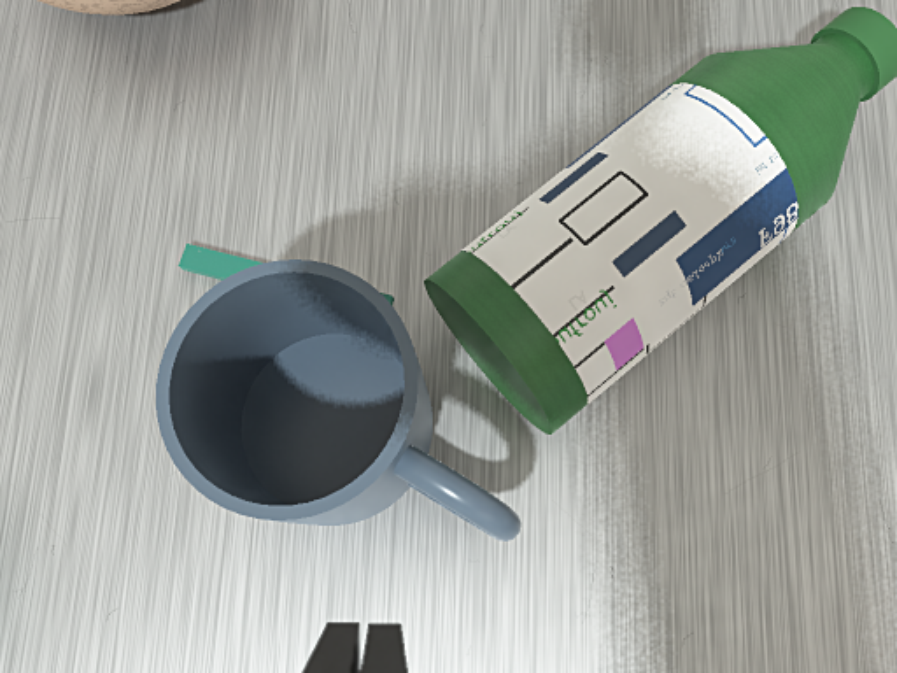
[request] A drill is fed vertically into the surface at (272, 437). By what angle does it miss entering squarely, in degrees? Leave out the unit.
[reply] 0
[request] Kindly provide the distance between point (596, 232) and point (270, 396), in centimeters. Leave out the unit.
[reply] 13
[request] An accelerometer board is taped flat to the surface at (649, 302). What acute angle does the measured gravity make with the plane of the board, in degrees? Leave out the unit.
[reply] 45
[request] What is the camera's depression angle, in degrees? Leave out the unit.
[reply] 75
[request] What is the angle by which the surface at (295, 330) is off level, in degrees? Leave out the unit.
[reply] 88
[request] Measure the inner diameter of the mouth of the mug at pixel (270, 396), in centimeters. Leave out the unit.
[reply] 7
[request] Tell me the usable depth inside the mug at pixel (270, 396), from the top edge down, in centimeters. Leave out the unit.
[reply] 7
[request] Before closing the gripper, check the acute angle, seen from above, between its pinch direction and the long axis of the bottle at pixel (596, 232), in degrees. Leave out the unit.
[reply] 40
